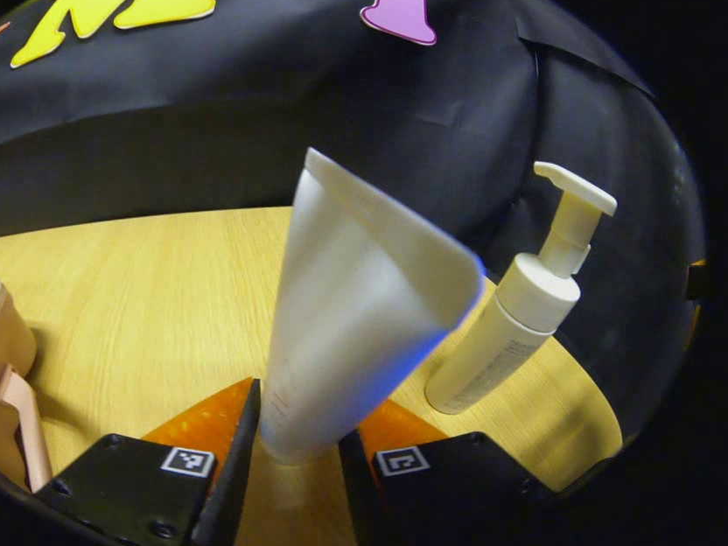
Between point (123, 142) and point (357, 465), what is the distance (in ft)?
1.382

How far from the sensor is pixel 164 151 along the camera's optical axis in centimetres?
25.6

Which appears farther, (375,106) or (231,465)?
(375,106)

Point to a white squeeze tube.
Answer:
[356,313]

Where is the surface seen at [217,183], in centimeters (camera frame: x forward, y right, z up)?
(33.0, -20.0, 14.5)

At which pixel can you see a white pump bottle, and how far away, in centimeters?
(514, 322), 11.6 centimeters

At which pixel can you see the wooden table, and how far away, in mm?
(137, 278), 210 mm

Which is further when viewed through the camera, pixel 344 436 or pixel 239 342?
pixel 239 342

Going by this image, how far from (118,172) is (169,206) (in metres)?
0.099

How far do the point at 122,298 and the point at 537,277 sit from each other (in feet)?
1.010

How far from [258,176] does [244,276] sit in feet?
0.630

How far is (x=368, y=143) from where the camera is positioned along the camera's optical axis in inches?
15.27

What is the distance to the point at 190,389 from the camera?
0.472ft

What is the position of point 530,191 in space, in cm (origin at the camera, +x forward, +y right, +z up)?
(56.7, 42.4, 21.4)

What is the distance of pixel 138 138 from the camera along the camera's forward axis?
8.77 inches

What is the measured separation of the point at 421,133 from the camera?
0.409m

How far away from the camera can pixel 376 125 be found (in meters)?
0.372

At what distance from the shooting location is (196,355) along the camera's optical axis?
16.8 cm

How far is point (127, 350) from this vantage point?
5.74 inches
